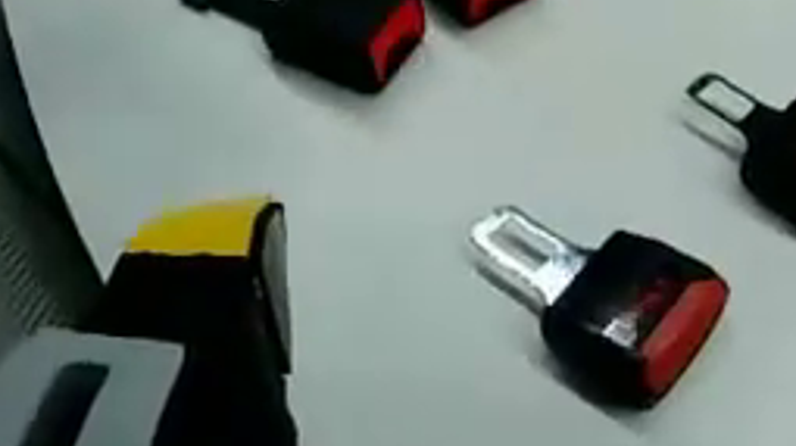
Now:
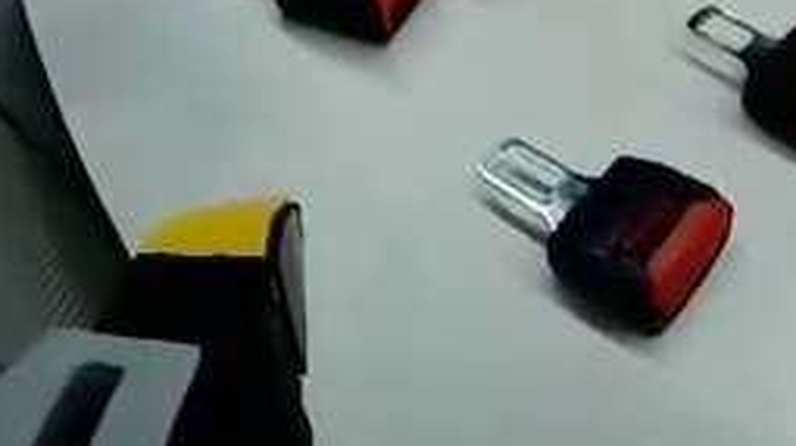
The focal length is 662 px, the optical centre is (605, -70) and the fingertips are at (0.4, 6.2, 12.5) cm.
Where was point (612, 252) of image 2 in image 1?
[607, 329]
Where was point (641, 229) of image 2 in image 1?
[637, 307]
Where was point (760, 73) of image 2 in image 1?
[759, 144]
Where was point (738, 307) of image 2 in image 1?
[730, 381]
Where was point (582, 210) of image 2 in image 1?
[578, 284]
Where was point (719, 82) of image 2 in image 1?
[717, 152]
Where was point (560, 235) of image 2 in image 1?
[555, 309]
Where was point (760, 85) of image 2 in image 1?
[758, 157]
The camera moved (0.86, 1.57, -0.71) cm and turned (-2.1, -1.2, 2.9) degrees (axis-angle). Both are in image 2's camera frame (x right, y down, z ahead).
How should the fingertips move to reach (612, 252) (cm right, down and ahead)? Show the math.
Match in image 1: (607, 329)
Lens distortion: too large to triangulate
Estimated depth: about 18.3 cm
Right of the camera: about 0.2 cm
Down from the camera: about 9.7 cm
From the fingertips = (right, down, depth) - fingertips = (0.2, 9.7, 18.3) - (0.4, 6.2, 12.5) = (-0.2, 3.5, 5.8) cm
Between the fingers? no
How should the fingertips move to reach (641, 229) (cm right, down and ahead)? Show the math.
Match in image 1: (637, 307)
Lens distortion: too large to triangulate
Estimated depth: about 18.8 cm
Right of the camera: about 1.1 cm
Down from the camera: about 9.2 cm
From the fingertips = (right, down, depth) - fingertips = (1.1, 9.2, 18.8) - (0.4, 6.2, 12.5) = (0.7, 3.0, 6.3) cm
Between the fingers? no
